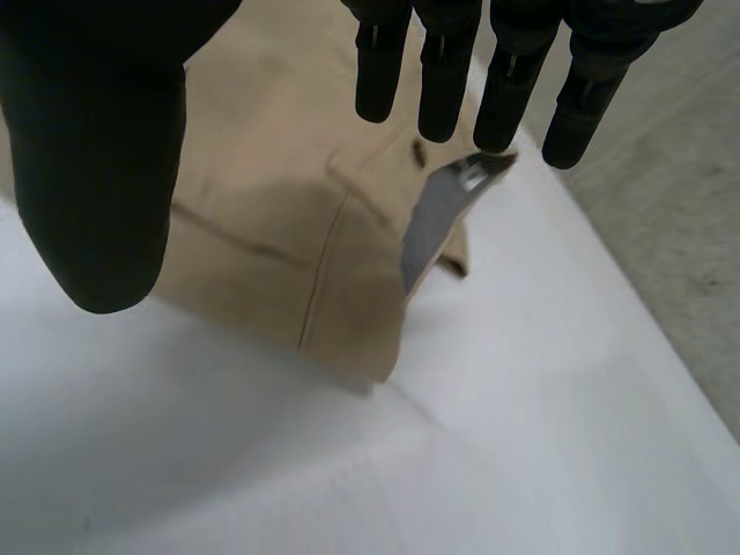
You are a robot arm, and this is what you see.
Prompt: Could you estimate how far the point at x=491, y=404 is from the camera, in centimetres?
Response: 25.5cm or so.

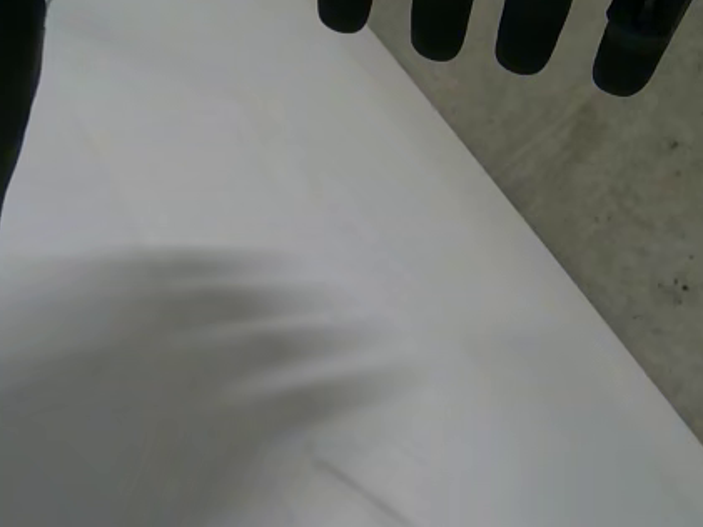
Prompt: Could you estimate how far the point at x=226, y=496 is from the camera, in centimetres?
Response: 18.2cm or so.

